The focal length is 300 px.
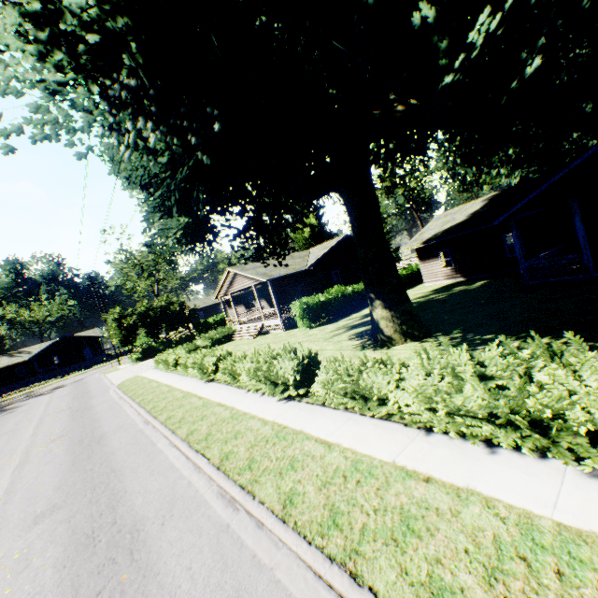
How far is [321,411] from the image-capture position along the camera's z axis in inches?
319

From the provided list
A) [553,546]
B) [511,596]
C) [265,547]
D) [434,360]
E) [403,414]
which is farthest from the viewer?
[403,414]

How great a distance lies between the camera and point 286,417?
8.43 m

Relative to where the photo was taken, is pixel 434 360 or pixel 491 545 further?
pixel 434 360

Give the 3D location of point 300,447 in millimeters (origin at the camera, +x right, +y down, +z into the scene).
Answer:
(31, 3312, 6688)

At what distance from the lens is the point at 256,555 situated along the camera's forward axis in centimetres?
440

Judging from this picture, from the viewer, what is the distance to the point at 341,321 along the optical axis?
69.9ft

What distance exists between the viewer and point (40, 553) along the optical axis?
5906mm

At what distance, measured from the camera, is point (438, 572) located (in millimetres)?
3334

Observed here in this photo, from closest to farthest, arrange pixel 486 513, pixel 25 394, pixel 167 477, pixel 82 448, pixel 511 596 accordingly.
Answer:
pixel 511 596
pixel 486 513
pixel 167 477
pixel 82 448
pixel 25 394

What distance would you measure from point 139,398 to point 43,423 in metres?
6.99

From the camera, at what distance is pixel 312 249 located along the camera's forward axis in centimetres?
3297

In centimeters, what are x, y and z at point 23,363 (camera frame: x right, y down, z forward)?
(-4964, 1171, 5394)

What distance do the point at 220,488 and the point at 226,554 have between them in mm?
1789

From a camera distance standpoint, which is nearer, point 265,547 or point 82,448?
point 265,547

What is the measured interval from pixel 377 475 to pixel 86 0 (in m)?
9.72

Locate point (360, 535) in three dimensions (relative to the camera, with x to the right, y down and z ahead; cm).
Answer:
(83, 322, 407)

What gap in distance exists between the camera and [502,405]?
4.59 meters

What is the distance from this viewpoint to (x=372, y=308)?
12562mm

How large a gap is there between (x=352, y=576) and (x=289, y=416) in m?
4.96

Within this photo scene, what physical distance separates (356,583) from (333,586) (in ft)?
1.12

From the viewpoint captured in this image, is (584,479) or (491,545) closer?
(491,545)

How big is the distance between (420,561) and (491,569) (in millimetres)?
738
